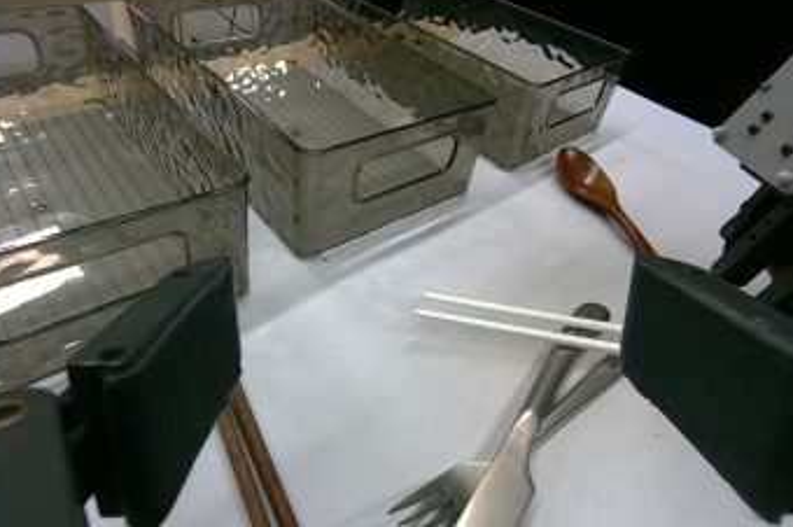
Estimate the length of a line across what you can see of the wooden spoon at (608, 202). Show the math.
Real span ≈ 10.2 cm
Opposite edges: (558, 152), (649, 243)
Span in the image = √((649 − 558)² + (243 − 152)²) = 129 px
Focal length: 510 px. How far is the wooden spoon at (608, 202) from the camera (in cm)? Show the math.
Distance = focal length × real span ÷ span in the image = 510 × 10.2 ÷ 129 = 40.3 cm
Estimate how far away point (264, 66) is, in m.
0.494
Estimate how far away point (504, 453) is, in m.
0.219
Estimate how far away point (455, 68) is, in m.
0.407
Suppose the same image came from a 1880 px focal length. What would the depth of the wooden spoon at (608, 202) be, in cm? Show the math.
Distance = focal length × real span ÷ span in the image = 1880 × 10.2 ÷ 129 = 148.7 cm
